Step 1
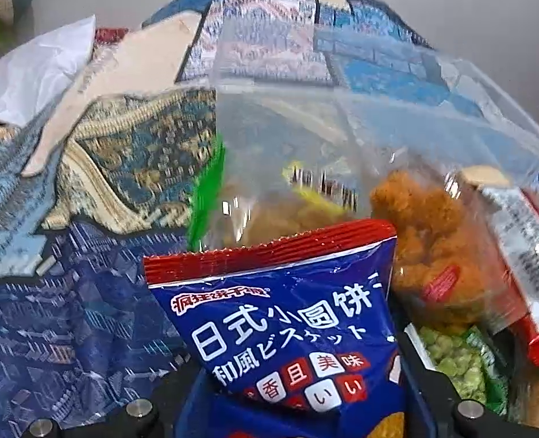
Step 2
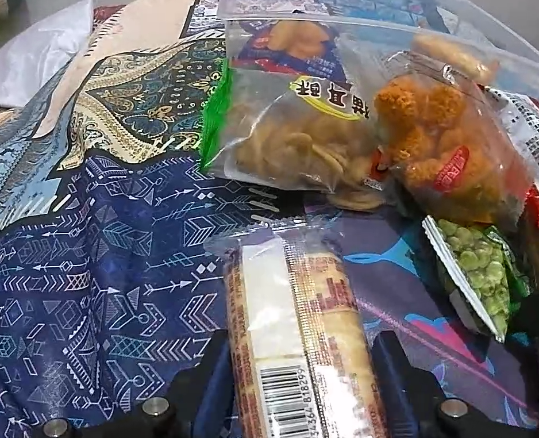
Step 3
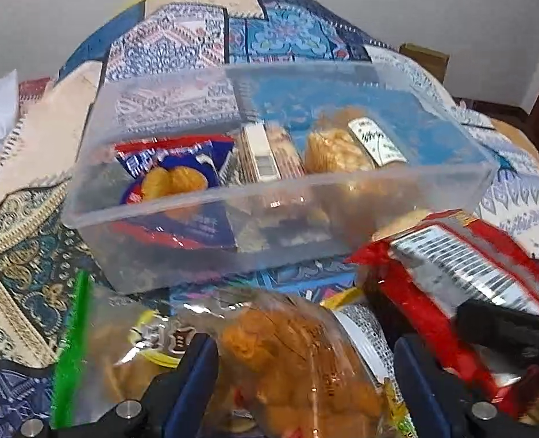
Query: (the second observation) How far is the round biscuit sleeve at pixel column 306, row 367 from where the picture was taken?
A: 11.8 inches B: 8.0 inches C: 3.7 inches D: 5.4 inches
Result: C
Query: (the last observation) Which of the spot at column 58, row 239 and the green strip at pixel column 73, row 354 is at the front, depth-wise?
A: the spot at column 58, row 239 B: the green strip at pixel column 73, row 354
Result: B
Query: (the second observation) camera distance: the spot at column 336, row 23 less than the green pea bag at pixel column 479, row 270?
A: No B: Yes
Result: A
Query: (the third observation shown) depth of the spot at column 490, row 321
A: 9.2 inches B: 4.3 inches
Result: B
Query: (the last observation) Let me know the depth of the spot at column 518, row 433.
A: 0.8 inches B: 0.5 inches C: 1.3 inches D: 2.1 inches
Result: D
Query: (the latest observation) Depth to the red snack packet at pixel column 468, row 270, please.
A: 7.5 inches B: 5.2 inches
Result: B
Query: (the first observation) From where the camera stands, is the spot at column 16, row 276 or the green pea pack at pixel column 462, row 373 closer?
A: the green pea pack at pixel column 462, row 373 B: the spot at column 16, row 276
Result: A
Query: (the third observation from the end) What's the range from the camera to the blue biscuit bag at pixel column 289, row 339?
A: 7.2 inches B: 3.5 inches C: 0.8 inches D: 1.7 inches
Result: B
